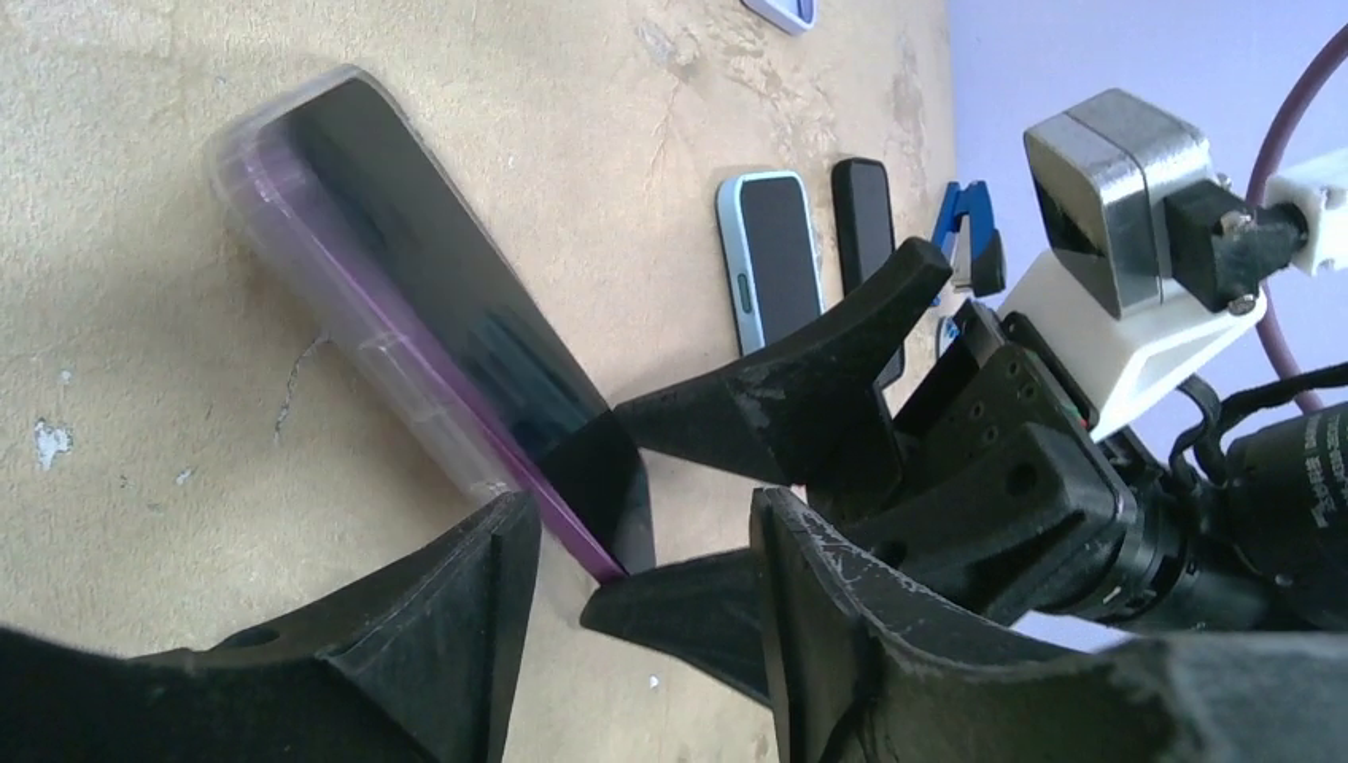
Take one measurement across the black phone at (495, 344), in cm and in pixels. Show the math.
Physical size ~ 14.5 cm
Edges: (313, 98), (652, 555)
Apparent size = sqrt((652 - 313)**2 + (555 - 98)**2) = 569 px
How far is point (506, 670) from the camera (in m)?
0.122
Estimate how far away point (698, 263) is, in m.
0.303
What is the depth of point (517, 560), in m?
0.131
